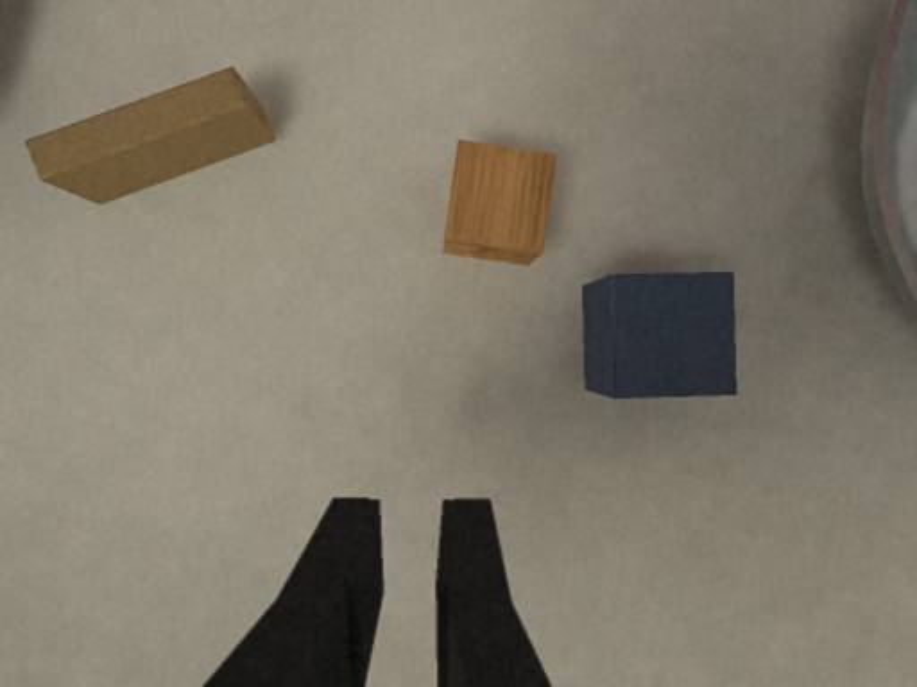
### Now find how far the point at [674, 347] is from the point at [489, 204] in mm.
57

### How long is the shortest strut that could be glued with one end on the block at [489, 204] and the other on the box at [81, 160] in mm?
51

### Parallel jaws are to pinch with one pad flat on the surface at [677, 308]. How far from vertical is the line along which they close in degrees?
0

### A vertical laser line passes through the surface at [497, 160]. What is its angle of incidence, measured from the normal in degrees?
0

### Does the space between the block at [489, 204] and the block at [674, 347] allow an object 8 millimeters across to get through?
yes

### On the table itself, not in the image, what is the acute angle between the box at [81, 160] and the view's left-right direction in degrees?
21

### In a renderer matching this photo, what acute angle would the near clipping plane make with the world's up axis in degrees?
88

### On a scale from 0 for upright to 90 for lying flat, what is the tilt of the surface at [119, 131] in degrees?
90

